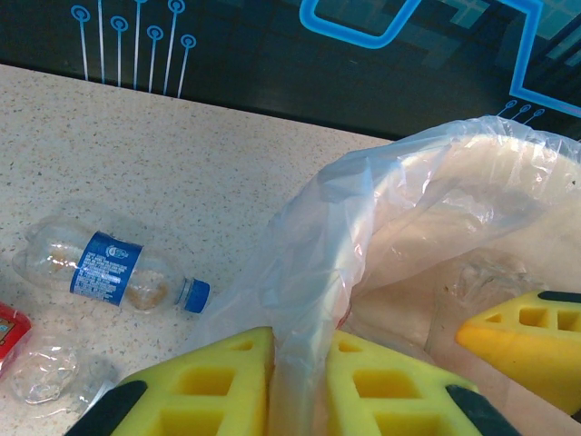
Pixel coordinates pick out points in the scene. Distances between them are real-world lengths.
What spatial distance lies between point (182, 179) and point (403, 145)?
1.122 ft

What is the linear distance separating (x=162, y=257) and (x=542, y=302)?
29.5 cm

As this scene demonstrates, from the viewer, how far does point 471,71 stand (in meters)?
0.509

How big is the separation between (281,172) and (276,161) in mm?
18

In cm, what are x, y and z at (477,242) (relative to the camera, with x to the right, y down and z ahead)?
(10.5, 1.4, 19.8)

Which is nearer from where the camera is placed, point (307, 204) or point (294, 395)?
point (294, 395)

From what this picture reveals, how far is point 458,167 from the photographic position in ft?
0.483

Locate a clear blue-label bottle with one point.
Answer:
(109, 268)

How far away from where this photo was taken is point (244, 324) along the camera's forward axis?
0.114m

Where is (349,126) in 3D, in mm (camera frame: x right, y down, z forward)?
(97, -148, 578)

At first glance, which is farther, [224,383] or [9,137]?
[9,137]

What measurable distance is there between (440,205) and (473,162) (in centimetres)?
3.2

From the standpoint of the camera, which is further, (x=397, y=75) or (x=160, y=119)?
(x=397, y=75)

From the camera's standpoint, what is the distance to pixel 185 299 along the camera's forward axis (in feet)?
1.099

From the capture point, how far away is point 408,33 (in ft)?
1.442

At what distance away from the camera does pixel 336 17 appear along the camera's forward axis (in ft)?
1.342

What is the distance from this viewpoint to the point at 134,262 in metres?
0.304

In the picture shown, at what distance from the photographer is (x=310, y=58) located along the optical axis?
0.452 meters
